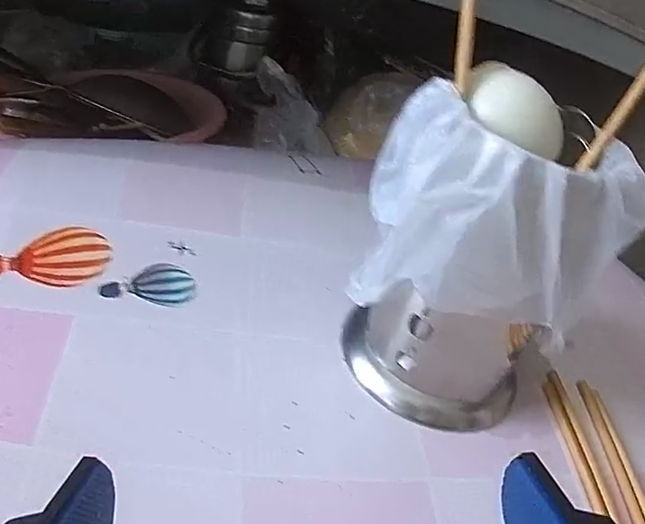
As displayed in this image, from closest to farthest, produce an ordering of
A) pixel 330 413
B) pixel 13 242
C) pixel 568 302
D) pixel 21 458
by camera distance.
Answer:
pixel 21 458 < pixel 568 302 < pixel 330 413 < pixel 13 242

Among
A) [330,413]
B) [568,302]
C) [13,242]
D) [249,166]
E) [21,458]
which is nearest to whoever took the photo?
[21,458]

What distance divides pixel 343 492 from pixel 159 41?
73.6cm

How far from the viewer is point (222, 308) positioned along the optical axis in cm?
34.1

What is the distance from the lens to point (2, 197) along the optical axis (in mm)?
369

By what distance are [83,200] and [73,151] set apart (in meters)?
0.07

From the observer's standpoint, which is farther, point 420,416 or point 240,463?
point 420,416

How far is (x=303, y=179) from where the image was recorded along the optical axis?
1.594 feet

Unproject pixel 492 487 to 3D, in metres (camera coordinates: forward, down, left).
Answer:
(0.273, 0.121, -0.094)

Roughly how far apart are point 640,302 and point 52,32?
811 mm

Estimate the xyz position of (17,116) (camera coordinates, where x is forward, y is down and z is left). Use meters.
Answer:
(0.507, -0.161, 0.318)

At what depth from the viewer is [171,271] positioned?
0.36 metres

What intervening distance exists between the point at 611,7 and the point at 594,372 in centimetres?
30.1

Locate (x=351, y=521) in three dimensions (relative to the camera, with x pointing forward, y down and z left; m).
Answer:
(0.240, 0.122, -0.014)

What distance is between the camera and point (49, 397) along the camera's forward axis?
9.99 inches

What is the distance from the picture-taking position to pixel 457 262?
0.781ft

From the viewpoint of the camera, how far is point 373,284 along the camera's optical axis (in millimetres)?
287

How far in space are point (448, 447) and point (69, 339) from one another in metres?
0.22

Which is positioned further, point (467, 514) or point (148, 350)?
point (148, 350)

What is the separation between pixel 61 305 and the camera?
308 millimetres

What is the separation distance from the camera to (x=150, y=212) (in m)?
0.40

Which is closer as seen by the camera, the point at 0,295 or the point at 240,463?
the point at 240,463

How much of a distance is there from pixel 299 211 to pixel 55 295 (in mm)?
207
